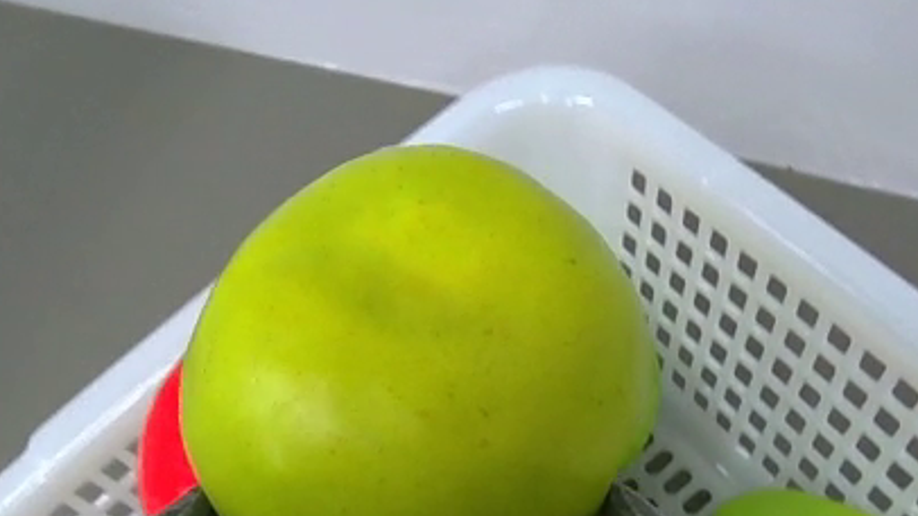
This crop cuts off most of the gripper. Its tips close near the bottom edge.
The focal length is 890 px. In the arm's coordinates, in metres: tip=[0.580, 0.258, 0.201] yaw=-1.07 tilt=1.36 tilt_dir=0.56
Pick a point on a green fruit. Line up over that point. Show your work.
Green fruit: at (412, 333)
Spot straight below the gripper: (414, 505)
Offset right in the picture ≈ 0.011 m
Offset up in the picture ≈ 0.008 m
Picture right, in the arm's axes = (cos(yaw), sin(yaw)) = (cos(-1.07), sin(-1.07)) = (0.480, -0.877)
Picture up, in the arm's axes = (-sin(yaw), cos(yaw)) = (0.877, 0.480)
Move = offset right × picture right + offset up × picture up = 0.011 × (0.480, -0.877) + 0.008 × (0.877, 0.480) = (0.012, -0.006) m
Target = tip + move = (0.580, 0.258) + (0.012, -0.006) = (0.592, 0.252) m
Distance to move = √(0.012² + (-0.006)²) = 0.013 m
Lined up before moving (within 0.02 m)? 0.013 < 0.02, so yes
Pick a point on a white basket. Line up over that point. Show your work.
White basket: at (887, 320)
Spot straight below the gripper: (414, 505)
Offset right in the picture ≈ 0.097 m
Offset up in the picture ≈ 0.058 m
Picture right, in the arm's axes = (cos(yaw), sin(yaw)) = (cos(-1.07), sin(-1.07)) = (0.480, -0.877)
Picture up, in the arm's axes = (-sin(yaw), cos(yaw)) = (0.877, 0.480)
Move = offset right × picture right + offset up × picture up = 0.097 × (0.480, -0.877) + 0.058 × (0.877, 0.480) = (0.097, -0.057) m
Target = tip + move = (0.580, 0.258) + (0.097, -0.057) = (0.677, 0.201) m
Distance to move = √(0.097² + (-0.057)²) = 0.113 m
Lined up before moving (within 0.02 m)? 0.113 ≥ 0.02, so no
